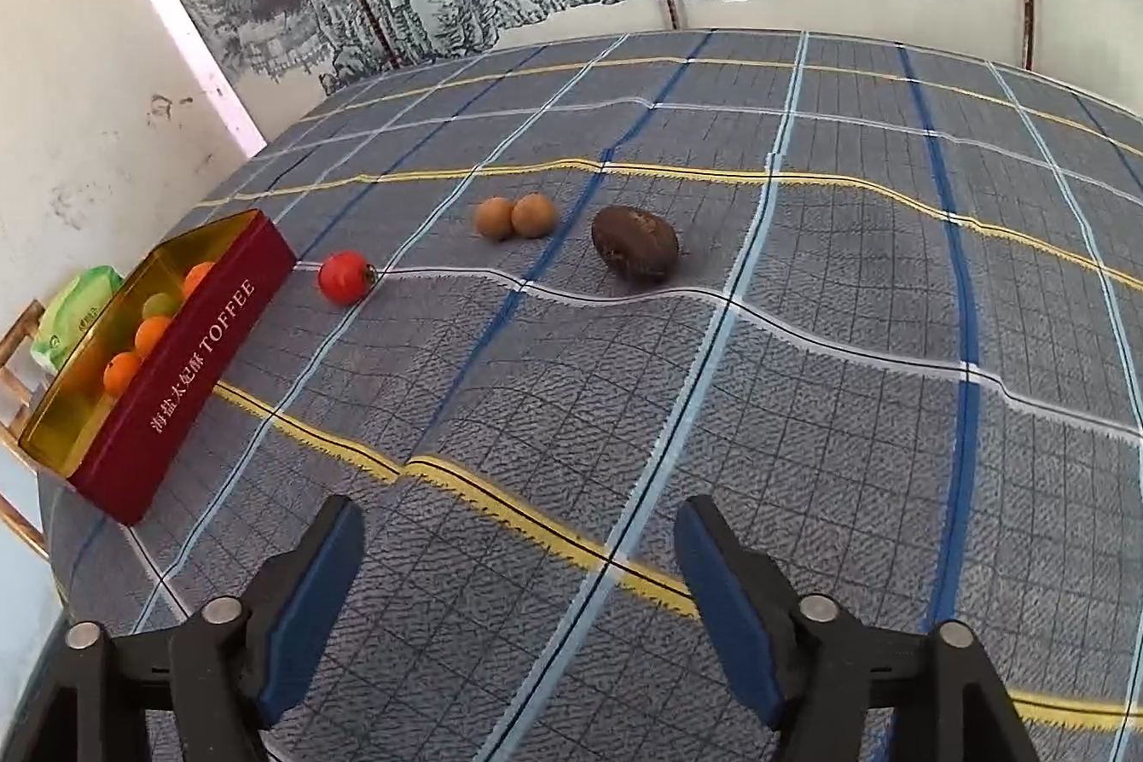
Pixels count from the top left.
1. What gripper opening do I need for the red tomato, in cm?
approximately 3 cm
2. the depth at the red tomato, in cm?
approximately 29 cm
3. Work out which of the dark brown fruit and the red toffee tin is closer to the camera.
the dark brown fruit
